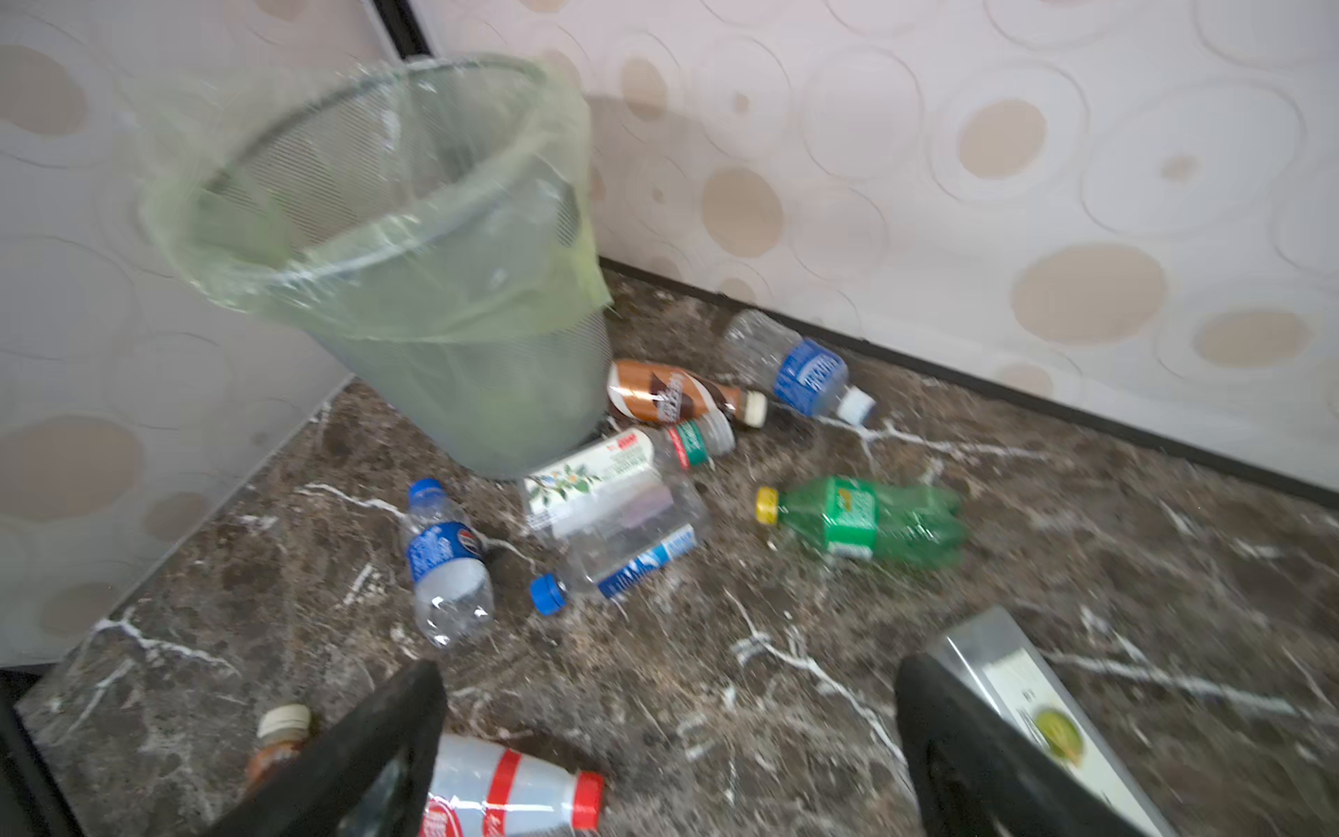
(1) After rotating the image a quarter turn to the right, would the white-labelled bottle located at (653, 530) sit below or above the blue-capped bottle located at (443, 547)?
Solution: Below
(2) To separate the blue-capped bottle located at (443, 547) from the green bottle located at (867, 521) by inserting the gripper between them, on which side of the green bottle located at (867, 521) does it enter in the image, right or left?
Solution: Left
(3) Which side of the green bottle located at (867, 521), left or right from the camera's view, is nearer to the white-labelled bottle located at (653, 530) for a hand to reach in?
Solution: Left
